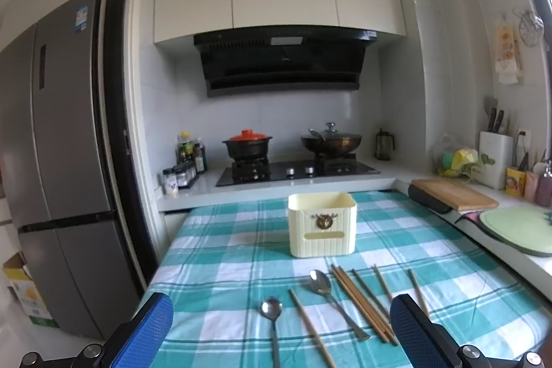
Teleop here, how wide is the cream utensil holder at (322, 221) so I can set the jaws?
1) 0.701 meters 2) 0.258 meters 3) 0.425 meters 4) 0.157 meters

4

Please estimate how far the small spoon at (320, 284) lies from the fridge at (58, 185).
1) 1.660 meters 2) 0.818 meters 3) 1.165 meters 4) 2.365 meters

3

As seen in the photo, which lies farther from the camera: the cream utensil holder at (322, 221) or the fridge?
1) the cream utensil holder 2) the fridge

2

